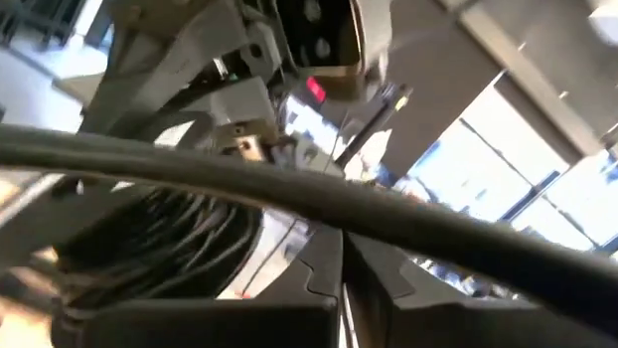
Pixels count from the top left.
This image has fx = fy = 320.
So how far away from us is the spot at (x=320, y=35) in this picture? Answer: 150 mm.
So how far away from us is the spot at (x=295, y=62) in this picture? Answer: 163 mm.
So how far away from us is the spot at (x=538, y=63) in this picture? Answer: 2544 mm.
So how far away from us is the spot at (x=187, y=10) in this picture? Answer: 124 mm.
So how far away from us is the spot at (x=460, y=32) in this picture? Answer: 2493 mm.
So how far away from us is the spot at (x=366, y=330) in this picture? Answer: 74 mm.
